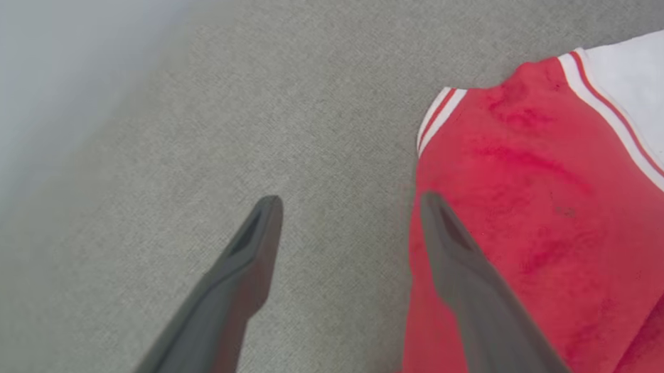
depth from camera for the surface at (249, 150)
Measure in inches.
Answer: 10.5 in
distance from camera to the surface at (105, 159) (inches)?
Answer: 12.2 in
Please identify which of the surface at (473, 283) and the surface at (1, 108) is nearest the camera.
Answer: the surface at (473, 283)
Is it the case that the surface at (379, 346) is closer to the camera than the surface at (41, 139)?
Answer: yep
